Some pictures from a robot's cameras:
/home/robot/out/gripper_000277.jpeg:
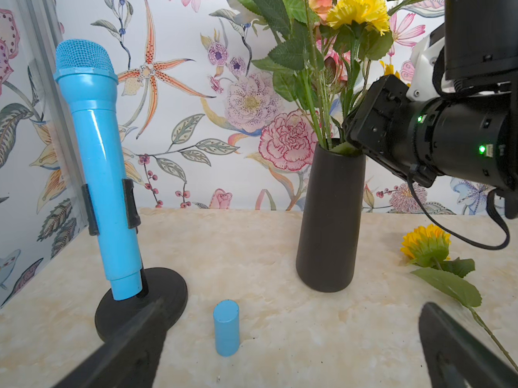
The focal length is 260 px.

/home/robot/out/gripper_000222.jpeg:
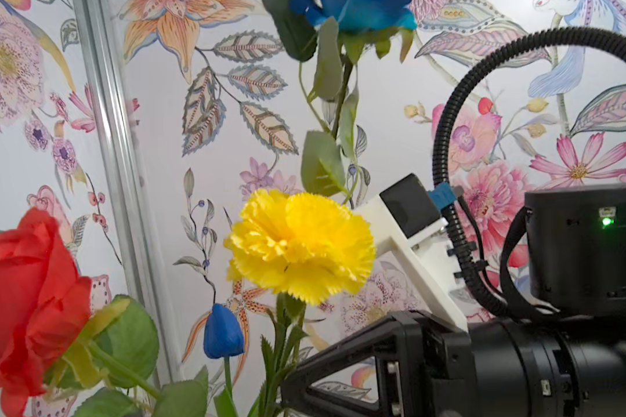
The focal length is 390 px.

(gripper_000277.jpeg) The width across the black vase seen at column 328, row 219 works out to 8.1 centimeters.
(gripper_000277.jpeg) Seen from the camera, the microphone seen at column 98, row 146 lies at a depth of 24.3 centimeters.
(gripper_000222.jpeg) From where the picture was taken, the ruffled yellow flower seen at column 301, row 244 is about 18.2 centimeters away.
